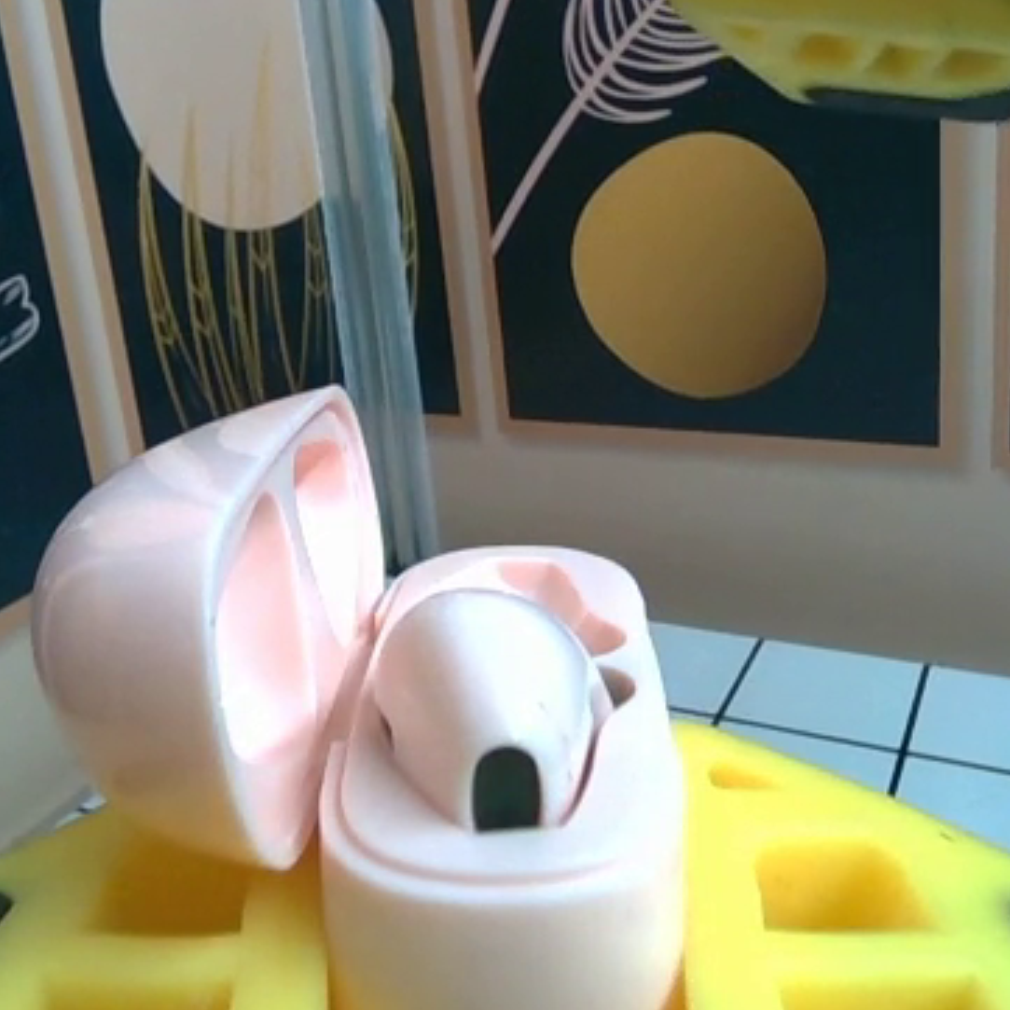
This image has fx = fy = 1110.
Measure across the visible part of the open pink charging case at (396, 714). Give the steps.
True size ≈ 4.5 cm
Opposite edges: (141, 456), (670, 991)
Size in the image = √((670 - 141)² + (991 - 456)²) = 752 px
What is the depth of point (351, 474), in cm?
9.2
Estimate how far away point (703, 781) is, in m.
0.077
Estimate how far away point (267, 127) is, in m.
0.768
